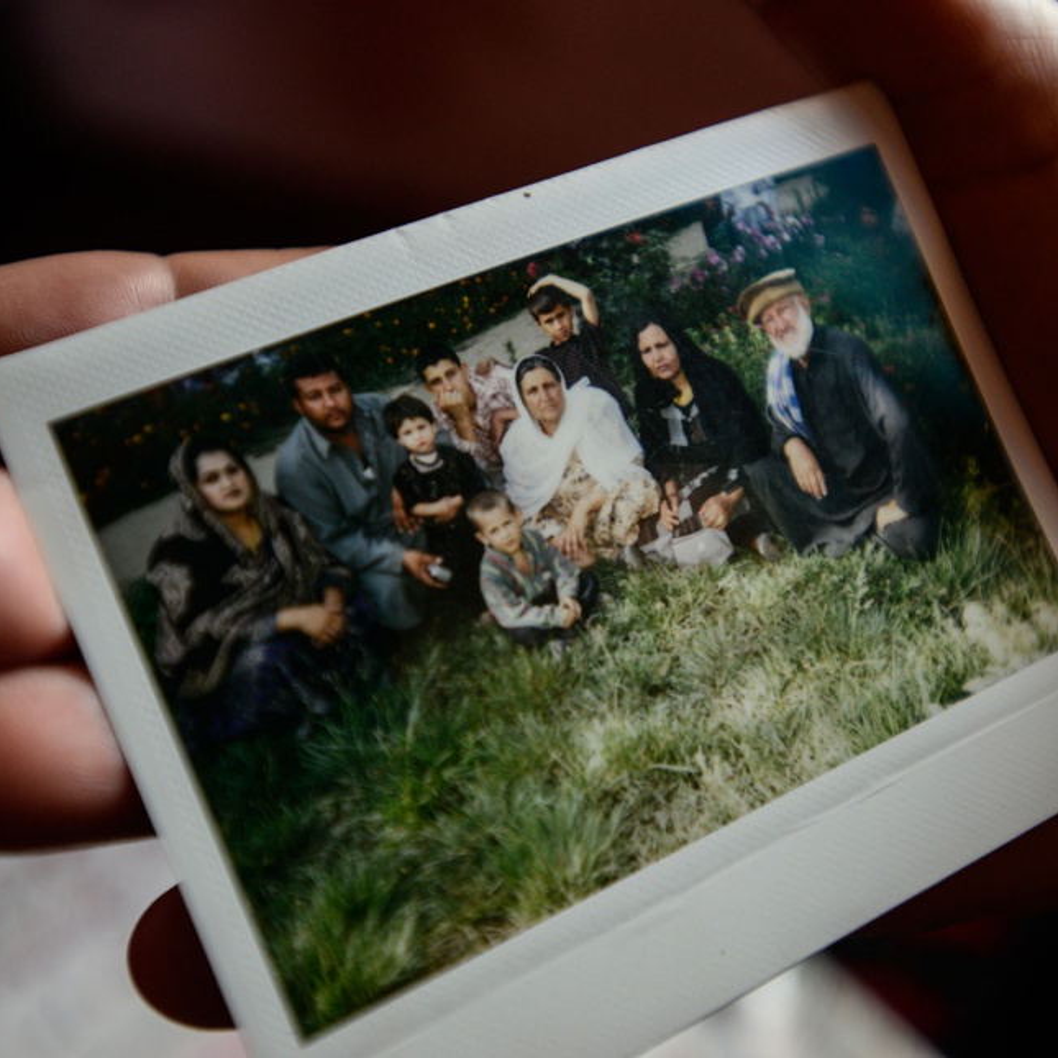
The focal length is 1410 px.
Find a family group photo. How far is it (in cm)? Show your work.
Pixel: (561, 568)
Endpoints: (184, 732), (971, 387)
Apparent span = sqrt((971 - 184)^2 + (732 - 387)^2) = 859 px
Actual span ≈ 9.7 cm
Distance from the camera = focal length * actual span / apparent span = 1410 * 9.7 / 859 = 15.9 cm
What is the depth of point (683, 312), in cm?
16.7
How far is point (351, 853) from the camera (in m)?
0.151
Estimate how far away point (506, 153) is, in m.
0.233
